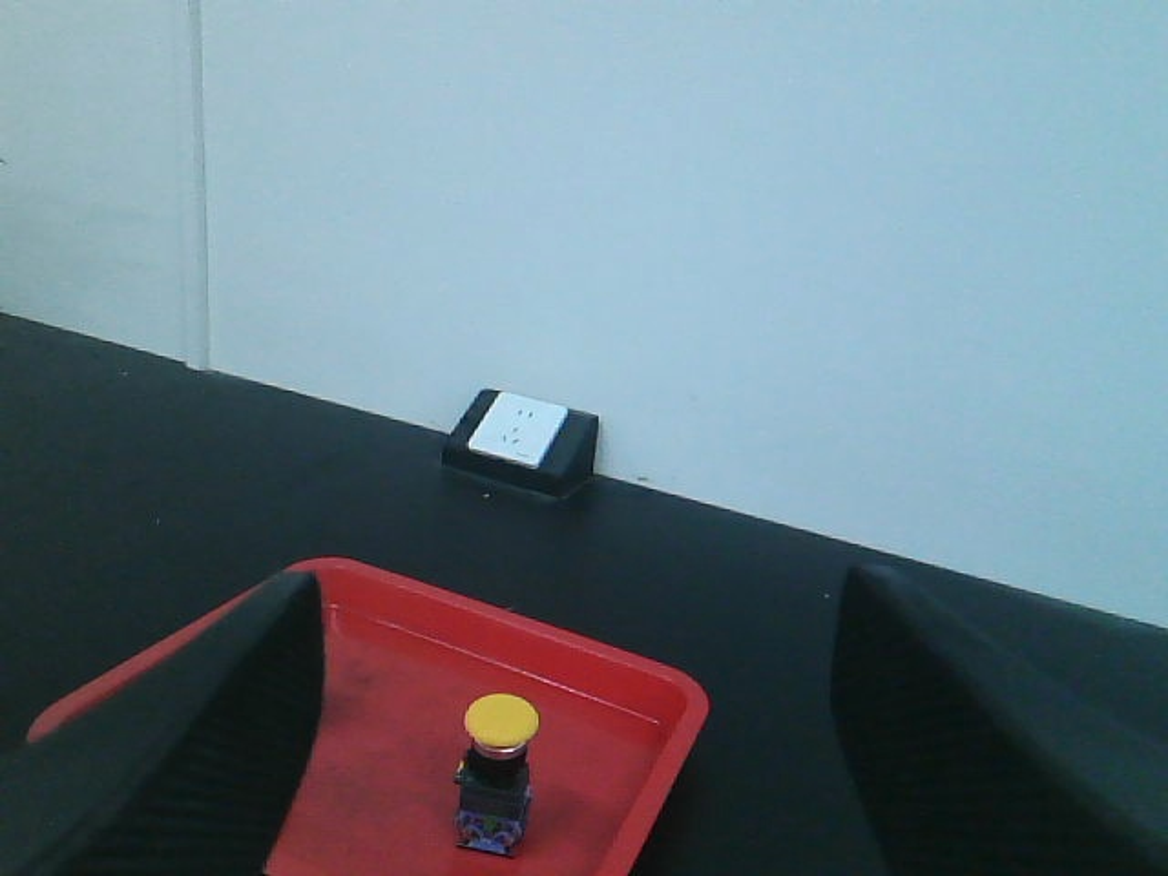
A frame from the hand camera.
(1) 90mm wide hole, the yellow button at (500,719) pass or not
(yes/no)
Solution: yes
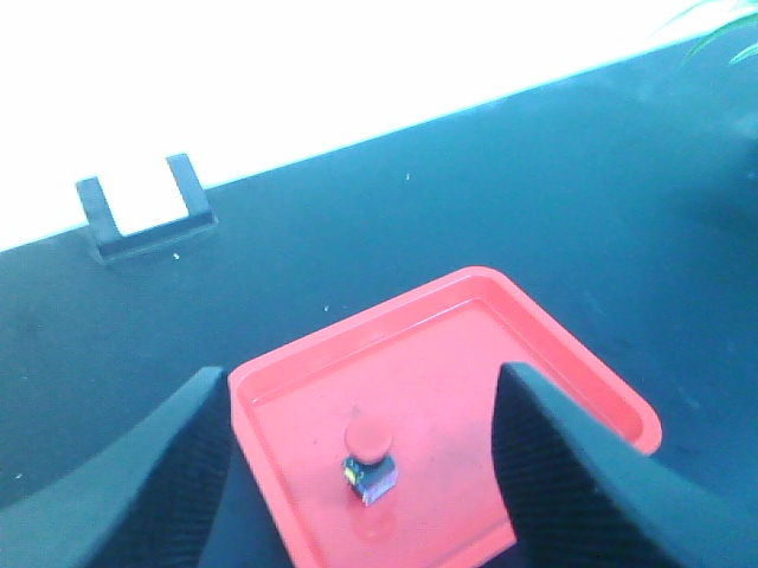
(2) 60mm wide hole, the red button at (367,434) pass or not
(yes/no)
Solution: yes
